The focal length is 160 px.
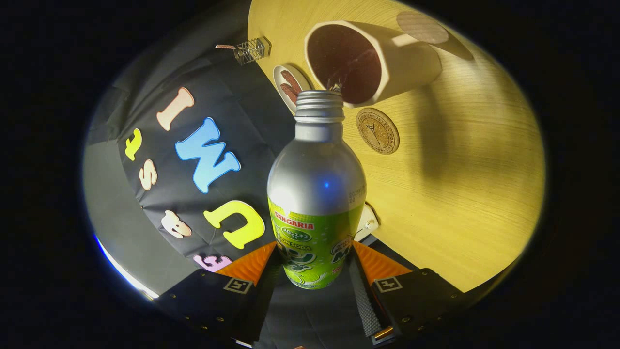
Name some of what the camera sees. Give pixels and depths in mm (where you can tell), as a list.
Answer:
- bottle [316, 194]: 78 mm
- light yellow wooden table [465, 184]
- cup [370, 60]
- coaster [378, 130]: 238 mm

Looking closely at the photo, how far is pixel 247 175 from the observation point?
70.7cm

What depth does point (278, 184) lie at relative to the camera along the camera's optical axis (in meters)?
0.09

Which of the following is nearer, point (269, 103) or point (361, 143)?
point (361, 143)

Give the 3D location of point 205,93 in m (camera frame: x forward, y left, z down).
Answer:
(0.538, 0.557, -0.507)

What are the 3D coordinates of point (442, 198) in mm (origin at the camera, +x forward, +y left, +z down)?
(195, -206, 32)

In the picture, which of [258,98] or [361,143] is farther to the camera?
[258,98]

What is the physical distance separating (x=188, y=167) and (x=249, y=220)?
472 millimetres

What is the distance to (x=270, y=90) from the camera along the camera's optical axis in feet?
2.01

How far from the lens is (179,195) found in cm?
66.5

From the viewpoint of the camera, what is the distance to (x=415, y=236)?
35.0 centimetres

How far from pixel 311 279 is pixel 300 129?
144 millimetres

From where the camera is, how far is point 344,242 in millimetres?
101

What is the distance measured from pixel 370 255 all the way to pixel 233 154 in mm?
736

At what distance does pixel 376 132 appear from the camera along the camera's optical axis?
9.63 inches

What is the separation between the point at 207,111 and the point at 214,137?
170 mm

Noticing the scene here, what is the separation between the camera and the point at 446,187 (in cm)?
17.5

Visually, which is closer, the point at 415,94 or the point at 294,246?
the point at 294,246
